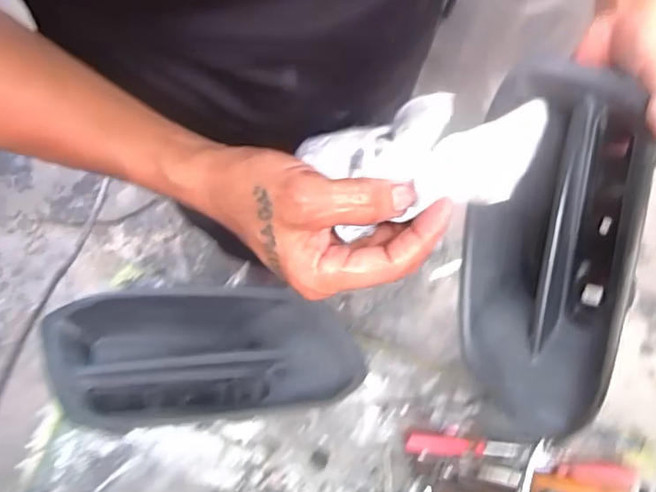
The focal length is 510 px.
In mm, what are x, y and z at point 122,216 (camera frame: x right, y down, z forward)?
(-523, -75, 1299)

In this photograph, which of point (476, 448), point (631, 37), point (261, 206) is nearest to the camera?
point (261, 206)

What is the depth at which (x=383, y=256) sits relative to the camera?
27.1 cm

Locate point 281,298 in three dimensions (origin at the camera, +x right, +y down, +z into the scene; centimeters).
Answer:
(-4.8, 5.6, 53.2)

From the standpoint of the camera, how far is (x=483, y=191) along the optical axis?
0.310 metres

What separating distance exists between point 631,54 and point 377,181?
0.861 ft

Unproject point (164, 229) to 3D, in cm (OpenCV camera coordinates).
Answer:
(-43.0, -4.2, 134.1)

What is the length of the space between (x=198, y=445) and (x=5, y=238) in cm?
107.8

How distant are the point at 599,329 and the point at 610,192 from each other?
0.111 metres

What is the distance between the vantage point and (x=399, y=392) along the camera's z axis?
0.539m

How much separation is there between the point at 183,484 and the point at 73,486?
10.4 cm

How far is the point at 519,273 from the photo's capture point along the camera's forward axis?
17.77 inches

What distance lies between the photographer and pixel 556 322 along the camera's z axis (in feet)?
1.378

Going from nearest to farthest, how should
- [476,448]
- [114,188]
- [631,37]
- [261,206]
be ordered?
[261,206] < [631,37] < [476,448] < [114,188]

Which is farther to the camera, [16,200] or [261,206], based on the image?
[16,200]

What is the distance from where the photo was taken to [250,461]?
51.2 cm

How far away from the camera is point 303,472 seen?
0.518m

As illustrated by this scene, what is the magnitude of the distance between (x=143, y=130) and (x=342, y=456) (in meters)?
0.383

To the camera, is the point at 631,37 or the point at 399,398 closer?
the point at 631,37

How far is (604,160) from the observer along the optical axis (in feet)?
1.361

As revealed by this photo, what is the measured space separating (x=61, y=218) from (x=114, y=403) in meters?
0.998

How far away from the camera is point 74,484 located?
486mm

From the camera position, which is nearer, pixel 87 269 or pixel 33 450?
pixel 33 450
